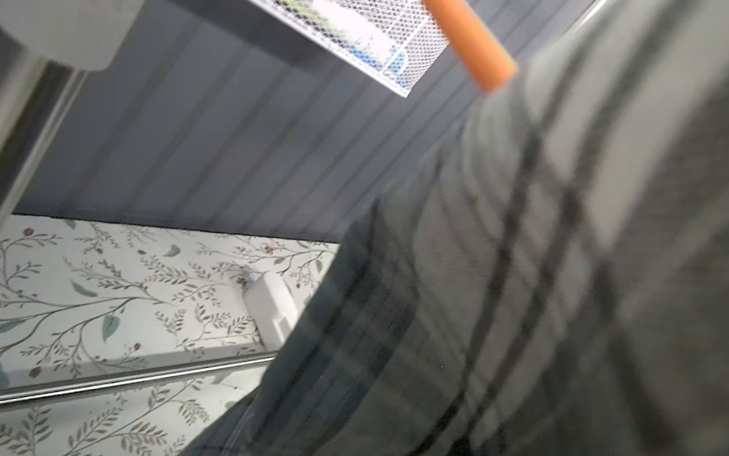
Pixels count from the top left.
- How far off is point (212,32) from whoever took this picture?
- 50.9 cm
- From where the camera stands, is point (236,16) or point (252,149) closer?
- point (236,16)
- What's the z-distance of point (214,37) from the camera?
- 51.3 cm
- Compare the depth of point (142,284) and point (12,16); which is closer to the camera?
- point (12,16)
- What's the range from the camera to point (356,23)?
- 44.0 cm
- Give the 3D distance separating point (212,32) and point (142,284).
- 27.3 cm
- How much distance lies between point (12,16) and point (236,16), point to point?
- 39.0 cm
